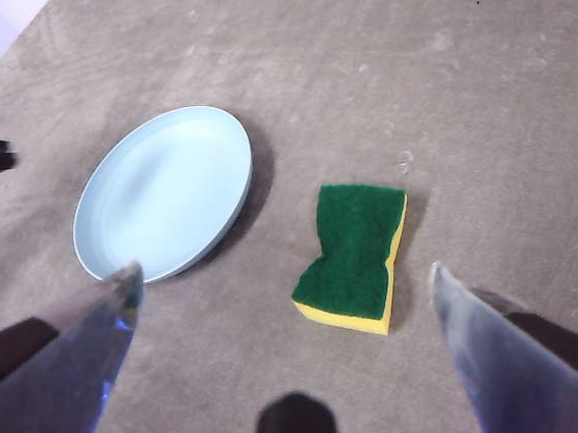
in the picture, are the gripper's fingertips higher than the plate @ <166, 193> no
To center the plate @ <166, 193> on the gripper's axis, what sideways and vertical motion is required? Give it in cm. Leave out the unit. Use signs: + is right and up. [-12.6, -10.5]
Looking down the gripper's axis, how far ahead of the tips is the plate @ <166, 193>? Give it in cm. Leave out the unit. 32.4
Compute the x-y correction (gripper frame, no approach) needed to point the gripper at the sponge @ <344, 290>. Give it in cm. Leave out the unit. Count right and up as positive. [3.7, -10.5]
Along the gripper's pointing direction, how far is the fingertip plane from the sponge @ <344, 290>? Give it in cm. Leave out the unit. 14.8
